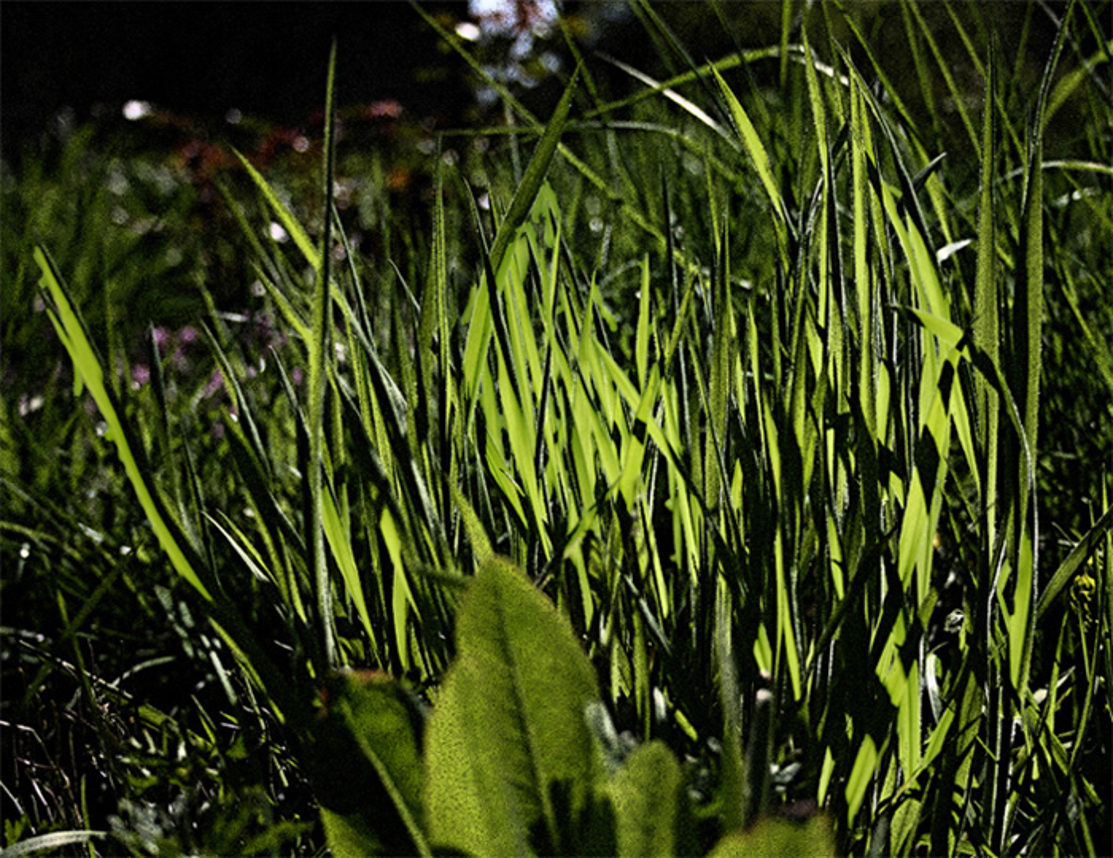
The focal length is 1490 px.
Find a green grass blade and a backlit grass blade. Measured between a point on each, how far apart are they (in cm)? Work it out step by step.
Green grass blade: pixel (112, 420), depth ~ 51.8 cm
Backlit grass blade: pixel (317, 391), depth ~ 49.7 cm
Difference across the image ~ 7.5 cm
Depth difference = 51.8 - 49.7 = 2.1 cm
Straight-line distance = sqrt(difference across the image**2 + depth difference**2) = sqrt(7.5**2 + 2.1**2) = 7.8 cm
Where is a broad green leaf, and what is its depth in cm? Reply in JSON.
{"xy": [508, 723], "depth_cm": 46.8}
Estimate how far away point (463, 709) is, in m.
0.46
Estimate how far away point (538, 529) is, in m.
0.61
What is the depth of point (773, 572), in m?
0.55
